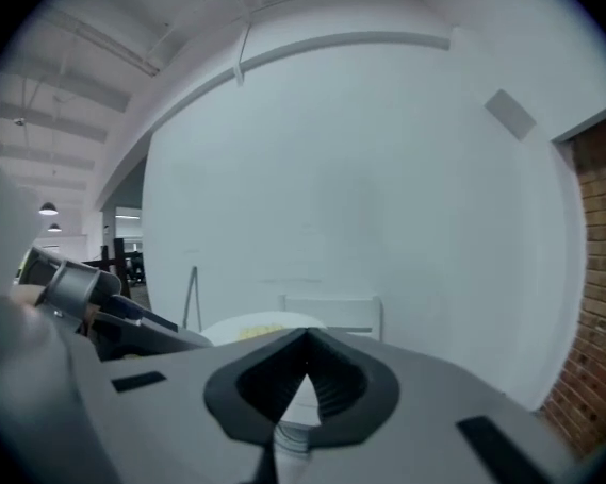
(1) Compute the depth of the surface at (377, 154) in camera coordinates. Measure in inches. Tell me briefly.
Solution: The range from the camera to the surface at (377, 154) is 19.5 in.
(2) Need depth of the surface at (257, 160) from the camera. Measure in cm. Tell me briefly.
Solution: The surface at (257, 160) sits 63.8 cm from the camera.
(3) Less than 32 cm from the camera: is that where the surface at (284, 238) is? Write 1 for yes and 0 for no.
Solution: 0
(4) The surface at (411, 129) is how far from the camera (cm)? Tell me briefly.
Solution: The z-distance from the camera to the surface at (411, 129) is 45.2 cm.
